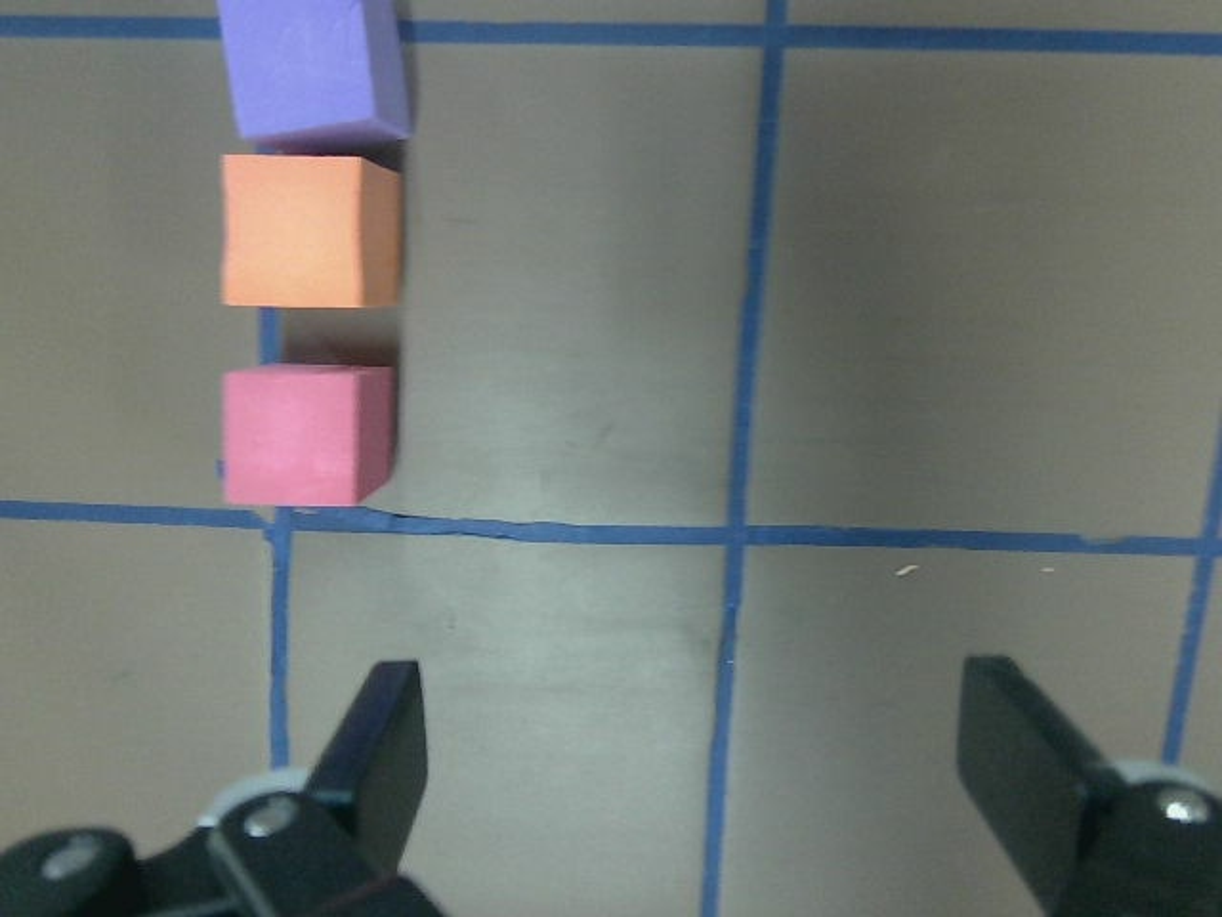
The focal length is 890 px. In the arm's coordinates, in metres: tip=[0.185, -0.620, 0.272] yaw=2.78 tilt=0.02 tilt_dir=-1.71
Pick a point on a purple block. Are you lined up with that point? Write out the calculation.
Purple block: at (316, 65)
Where the gripper would land: (665, 426)
Gap right in the picture ≈ -0.139 m
Gap up in the picture ≈ 0.158 m
Picture right, in the arm's axes = (cos(yaw), sin(yaw)) = (cos(2.78), sin(2.78)) = (-0.935, 0.354)
Picture up, in the arm's axes = (-sin(yaw), cos(yaw)) = (-0.354, -0.935)
Move = gap right * picture right + gap up * picture up = -0.139 * (-0.935, 0.354) + 0.158 * (-0.354, -0.935) = (0.074, -0.197) m
New position = tip + move = (0.185, -0.620) + (0.074, -0.197) = (0.259, -0.817) m
Distance to move = sqrt(0.074^2 + (-0.197)^2) = 0.210 m
Lined up (within 0.02 m)? 0.210 >= 0.02, so no
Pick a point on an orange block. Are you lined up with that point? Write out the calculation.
Orange block: at (312, 220)
Where the gripper would land: (665, 426)
Gap right in the picture ≈ -0.150 m
Gap up in the picture ≈ 0.098 m
Picture right, in the arm's axes = (cos(yaw), sin(yaw)) = (cos(2.78), sin(2.78)) = (-0.935, 0.354)
Picture up, in the arm's axes = (-sin(yaw), cos(yaw)) = (-0.354, -0.935)
Move = gap right * picture right + gap up * picture up = -0.150 * (-0.935, 0.354) + 0.098 * (-0.354, -0.935) = (0.106, -0.145) m
New position = tip + move = (0.185, -0.620) + (0.106, -0.145) = (0.291, -0.765) m
Distance to move = sqrt(0.106^2 + (-0.145)^2) = 0.180 m
Lined up (within 0.02 m)? 0.180 >= 0.02, so no
